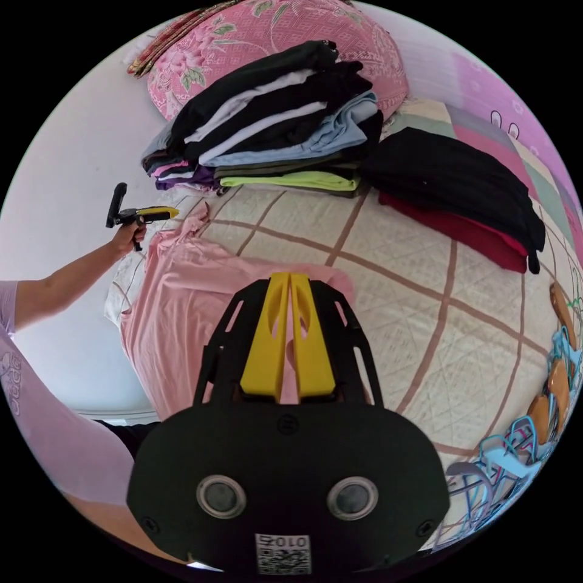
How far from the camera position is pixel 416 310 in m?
0.185

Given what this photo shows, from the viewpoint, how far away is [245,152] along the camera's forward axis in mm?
232

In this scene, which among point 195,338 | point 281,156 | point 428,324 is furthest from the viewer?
point 195,338

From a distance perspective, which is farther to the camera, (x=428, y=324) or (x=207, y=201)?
(x=207, y=201)

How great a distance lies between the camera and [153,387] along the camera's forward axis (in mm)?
308

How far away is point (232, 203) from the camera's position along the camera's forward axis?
1.292 ft

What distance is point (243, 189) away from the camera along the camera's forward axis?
403 millimetres

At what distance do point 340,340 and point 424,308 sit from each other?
0.601 feet

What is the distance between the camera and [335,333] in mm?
79

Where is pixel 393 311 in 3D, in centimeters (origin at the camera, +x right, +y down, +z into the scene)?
(13.0, 1.6, 19.5)

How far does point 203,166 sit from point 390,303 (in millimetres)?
524

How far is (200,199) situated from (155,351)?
50.2 cm

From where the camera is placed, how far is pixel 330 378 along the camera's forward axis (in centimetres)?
6.3

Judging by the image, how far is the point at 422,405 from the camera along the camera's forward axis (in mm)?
146

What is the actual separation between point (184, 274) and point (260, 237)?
0.206 m

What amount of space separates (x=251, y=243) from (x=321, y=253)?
143mm

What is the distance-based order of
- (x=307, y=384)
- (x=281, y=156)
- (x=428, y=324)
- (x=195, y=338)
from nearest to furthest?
(x=307, y=384), (x=428, y=324), (x=281, y=156), (x=195, y=338)

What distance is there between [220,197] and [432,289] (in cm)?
55.7

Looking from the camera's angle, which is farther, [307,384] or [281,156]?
[281,156]

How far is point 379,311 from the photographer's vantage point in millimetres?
202

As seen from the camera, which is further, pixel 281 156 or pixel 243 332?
pixel 281 156

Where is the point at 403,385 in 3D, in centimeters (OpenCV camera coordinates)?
(13.5, 10.5, 16.4)

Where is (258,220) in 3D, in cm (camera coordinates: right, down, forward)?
(-7.1, -16.4, 33.0)
